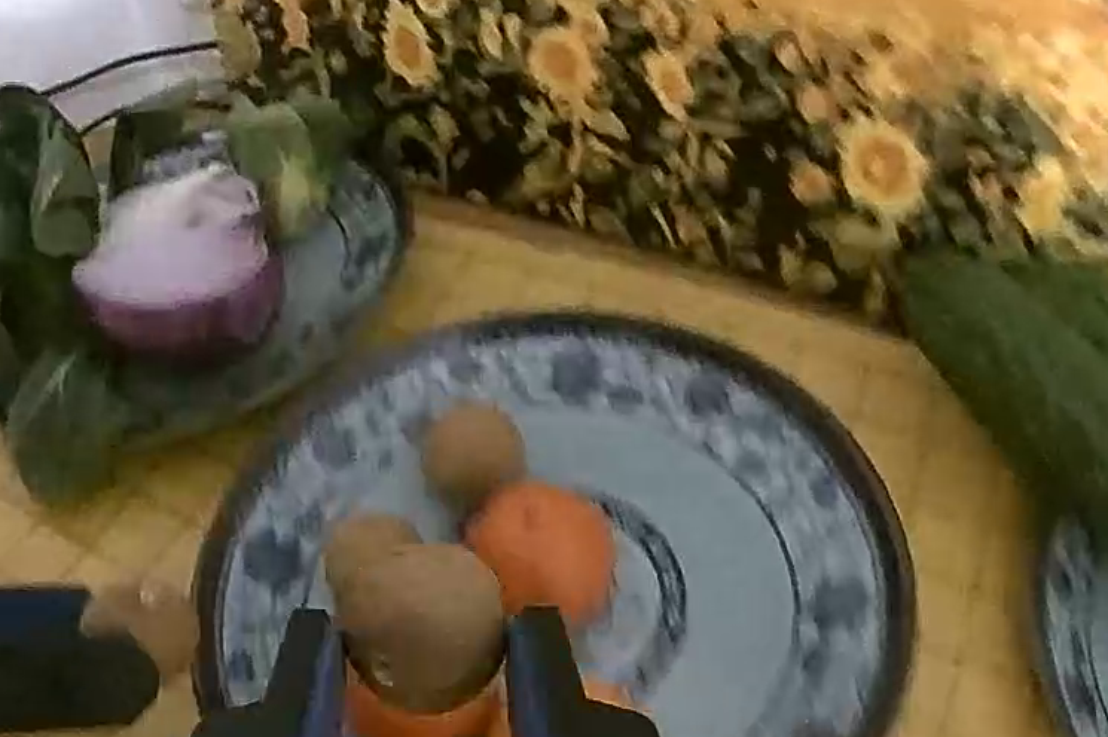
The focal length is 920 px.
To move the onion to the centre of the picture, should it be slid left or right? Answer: right
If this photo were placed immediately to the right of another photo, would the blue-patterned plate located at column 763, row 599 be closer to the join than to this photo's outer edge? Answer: no
